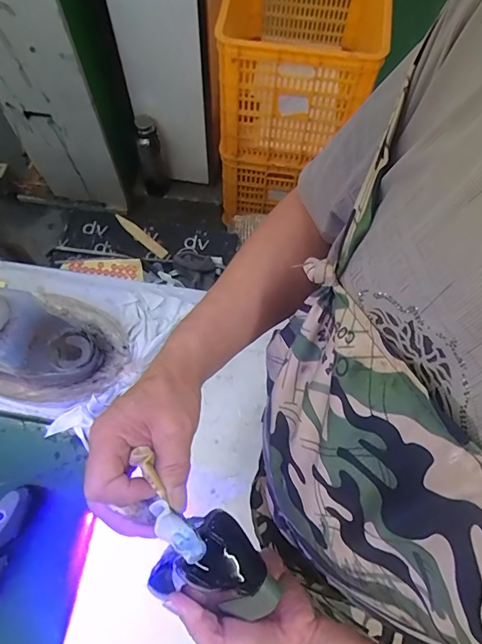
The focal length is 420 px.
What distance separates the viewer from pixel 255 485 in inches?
22.05

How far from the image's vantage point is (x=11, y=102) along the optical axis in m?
1.377

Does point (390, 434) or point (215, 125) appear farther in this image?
point (215, 125)

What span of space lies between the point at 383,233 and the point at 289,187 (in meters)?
1.366

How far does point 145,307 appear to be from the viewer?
0.711 meters

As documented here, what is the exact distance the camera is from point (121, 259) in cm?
88.5

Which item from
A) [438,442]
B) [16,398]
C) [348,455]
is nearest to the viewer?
[438,442]

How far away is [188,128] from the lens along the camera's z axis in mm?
1672

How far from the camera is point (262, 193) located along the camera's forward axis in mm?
1598

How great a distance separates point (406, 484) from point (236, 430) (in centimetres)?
43.6

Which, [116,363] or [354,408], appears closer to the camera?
[354,408]

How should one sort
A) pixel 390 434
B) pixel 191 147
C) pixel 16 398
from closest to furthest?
pixel 390 434
pixel 16 398
pixel 191 147

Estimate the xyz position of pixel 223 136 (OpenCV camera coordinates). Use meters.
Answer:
(-0.057, -0.598, 1.375)

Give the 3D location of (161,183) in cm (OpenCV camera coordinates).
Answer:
(-34.1, -59.0, 181.9)

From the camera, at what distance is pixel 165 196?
177.4cm

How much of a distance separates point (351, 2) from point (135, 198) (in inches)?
42.08

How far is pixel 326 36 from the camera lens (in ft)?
5.279

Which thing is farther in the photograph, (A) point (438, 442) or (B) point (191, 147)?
(B) point (191, 147)

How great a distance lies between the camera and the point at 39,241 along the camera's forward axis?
5.724ft

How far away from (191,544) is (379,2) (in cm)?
182.0

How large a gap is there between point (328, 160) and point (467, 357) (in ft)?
0.801

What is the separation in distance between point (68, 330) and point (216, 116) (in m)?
1.087

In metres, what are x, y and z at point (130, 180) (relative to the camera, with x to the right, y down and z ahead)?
(-0.445, -0.567, 1.703)
